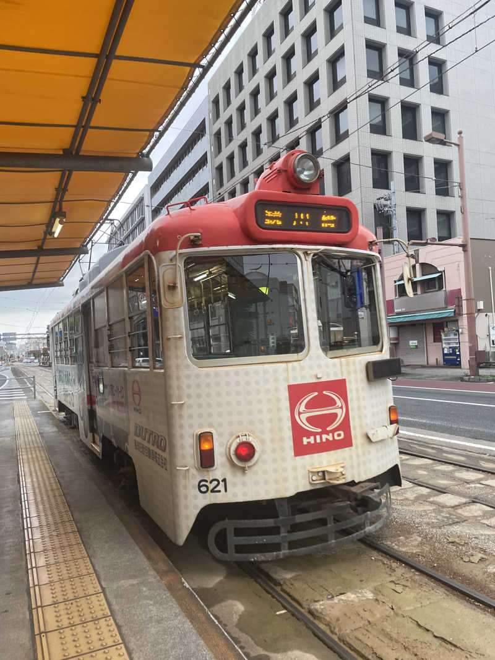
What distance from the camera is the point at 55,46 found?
438 centimetres

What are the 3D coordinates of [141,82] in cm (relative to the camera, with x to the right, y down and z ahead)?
(-108, -252, 521)

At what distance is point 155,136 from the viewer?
6.37 meters

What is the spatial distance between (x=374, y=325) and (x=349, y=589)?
2.16 metres

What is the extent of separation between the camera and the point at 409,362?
29266 millimetres

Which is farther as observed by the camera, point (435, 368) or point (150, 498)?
point (435, 368)

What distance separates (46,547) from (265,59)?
36.6m

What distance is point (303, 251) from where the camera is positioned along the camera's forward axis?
4102mm

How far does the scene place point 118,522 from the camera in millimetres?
5312

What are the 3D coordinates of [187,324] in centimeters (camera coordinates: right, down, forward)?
(-46, -4, 392)

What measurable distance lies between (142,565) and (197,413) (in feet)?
4.75

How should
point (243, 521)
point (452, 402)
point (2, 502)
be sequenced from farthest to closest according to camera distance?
point (452, 402) > point (2, 502) > point (243, 521)

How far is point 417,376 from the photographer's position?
23.6m

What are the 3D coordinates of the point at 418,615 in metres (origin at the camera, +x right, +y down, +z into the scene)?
(1.11, 1.86, 3.33)

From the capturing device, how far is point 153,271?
4145 mm

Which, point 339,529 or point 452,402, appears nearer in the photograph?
point 339,529

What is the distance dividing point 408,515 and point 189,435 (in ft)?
8.88

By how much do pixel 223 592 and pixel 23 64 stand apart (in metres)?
4.77

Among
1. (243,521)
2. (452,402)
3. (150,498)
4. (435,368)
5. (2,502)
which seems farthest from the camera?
(435,368)

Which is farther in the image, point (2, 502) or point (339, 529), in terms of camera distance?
point (2, 502)

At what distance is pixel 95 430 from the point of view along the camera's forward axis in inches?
299

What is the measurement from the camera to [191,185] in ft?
153

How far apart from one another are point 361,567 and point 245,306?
2.29 metres
